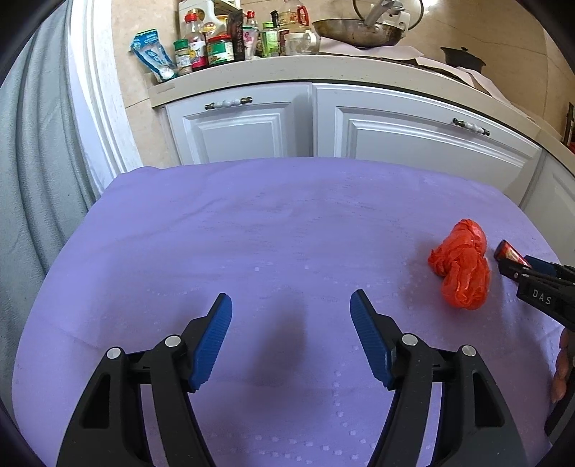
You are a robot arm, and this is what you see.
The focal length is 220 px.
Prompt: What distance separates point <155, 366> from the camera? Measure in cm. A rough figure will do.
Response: about 6cm

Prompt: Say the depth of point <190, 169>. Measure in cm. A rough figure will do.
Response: about 31cm

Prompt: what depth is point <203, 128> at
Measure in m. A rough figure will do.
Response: about 0.49m

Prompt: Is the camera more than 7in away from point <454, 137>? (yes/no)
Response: yes

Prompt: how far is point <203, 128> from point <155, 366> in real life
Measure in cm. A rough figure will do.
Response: about 58cm

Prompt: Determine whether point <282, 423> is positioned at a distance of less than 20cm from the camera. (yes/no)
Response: yes

